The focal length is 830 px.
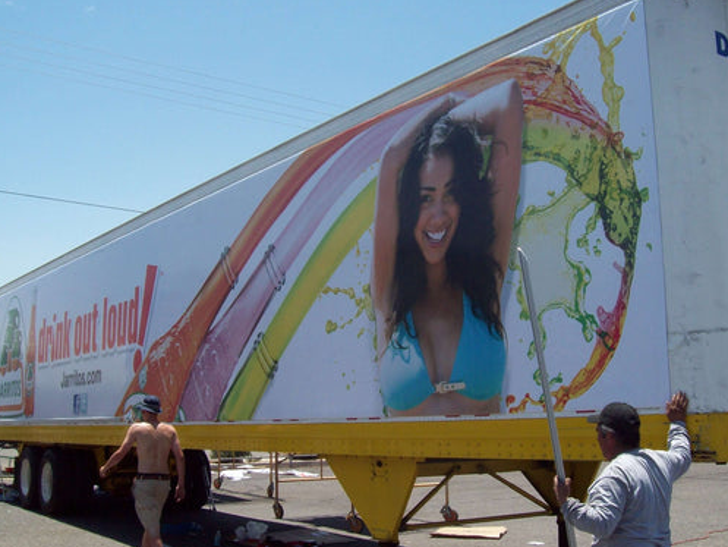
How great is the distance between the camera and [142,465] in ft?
24.0

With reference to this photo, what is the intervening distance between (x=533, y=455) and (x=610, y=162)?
68.4 inches

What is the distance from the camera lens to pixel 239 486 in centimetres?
1686

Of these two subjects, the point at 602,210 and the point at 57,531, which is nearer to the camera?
the point at 602,210

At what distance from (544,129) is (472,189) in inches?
24.8

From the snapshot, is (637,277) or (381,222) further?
(381,222)

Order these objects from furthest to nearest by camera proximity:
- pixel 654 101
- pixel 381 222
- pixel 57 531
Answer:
pixel 57 531
pixel 381 222
pixel 654 101

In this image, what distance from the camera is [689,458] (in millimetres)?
3609

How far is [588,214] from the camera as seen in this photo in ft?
15.4

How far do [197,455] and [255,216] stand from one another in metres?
5.54

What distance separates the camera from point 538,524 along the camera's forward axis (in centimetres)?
1020

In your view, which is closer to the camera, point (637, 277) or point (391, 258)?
point (637, 277)

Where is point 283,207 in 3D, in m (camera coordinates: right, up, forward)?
(-0.72, 0.59, 7.38)

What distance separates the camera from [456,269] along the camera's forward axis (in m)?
5.45

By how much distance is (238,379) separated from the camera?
25.4 feet

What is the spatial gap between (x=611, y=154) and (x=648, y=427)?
1508 millimetres

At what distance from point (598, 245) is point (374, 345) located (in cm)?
203

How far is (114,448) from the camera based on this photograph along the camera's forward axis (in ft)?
36.7

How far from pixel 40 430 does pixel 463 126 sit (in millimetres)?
9374

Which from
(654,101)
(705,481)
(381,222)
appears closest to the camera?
(654,101)

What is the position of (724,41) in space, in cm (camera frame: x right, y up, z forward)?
(198, 127, 446)

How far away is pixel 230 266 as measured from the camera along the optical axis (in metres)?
8.05

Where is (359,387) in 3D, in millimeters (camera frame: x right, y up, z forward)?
(-32, -854, 6197)
